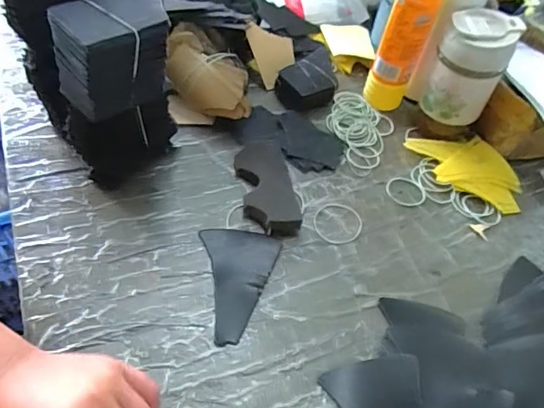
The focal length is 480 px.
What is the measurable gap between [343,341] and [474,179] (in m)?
0.274

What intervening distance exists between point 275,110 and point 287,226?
19.7 centimetres

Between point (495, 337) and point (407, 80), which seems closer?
point (495, 337)

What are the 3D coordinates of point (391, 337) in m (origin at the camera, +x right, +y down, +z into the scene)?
(0.111, 0.124, 0.450)

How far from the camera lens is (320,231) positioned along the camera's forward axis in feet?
1.715

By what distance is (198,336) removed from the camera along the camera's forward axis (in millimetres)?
431

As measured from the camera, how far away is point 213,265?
47.7 centimetres

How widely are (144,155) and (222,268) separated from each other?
6.42 inches

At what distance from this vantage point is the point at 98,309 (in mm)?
432

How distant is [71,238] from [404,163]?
396 mm

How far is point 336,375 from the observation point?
424 mm

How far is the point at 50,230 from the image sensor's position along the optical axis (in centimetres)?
47.7

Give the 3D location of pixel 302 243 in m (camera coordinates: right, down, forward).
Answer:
(0.032, 0.042, 0.509)

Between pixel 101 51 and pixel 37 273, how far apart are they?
0.215 metres

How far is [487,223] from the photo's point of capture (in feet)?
1.823

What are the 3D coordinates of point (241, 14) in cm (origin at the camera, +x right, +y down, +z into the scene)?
(-3.7, -23.6, 58.1)

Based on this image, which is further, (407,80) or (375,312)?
(407,80)

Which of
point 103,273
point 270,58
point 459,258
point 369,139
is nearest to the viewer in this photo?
point 103,273

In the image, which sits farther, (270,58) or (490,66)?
(270,58)

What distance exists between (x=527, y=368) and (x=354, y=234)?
7.96 inches

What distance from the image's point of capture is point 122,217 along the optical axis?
0.498 metres

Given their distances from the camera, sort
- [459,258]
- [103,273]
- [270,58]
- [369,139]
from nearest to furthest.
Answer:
[103,273]
[459,258]
[369,139]
[270,58]

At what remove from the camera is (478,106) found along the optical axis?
57.8cm
